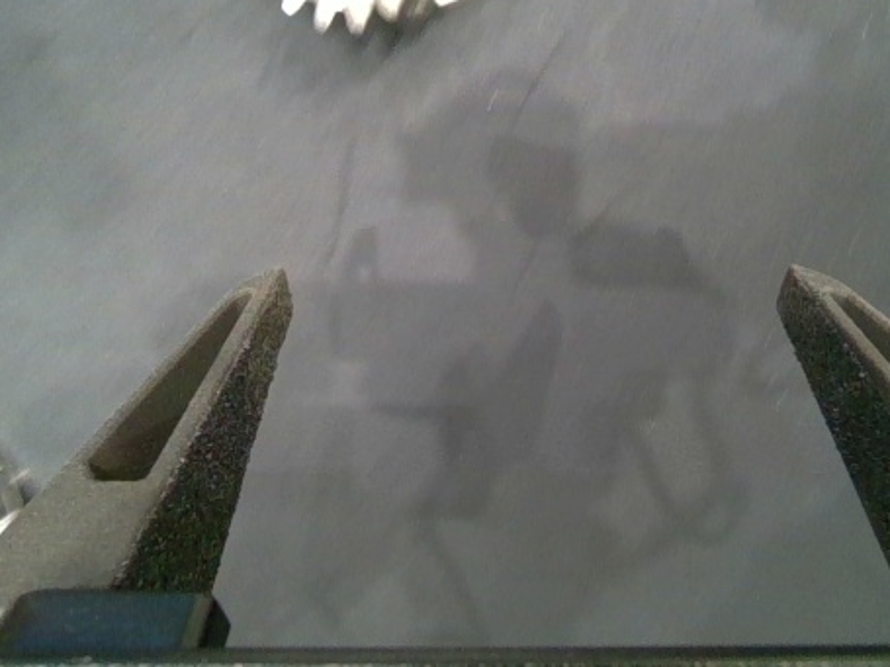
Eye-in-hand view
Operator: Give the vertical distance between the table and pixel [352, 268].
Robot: roughly 0.000 m
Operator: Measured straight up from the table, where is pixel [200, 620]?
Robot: roughly 0.170 m
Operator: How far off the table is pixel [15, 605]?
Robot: roughly 0.171 m
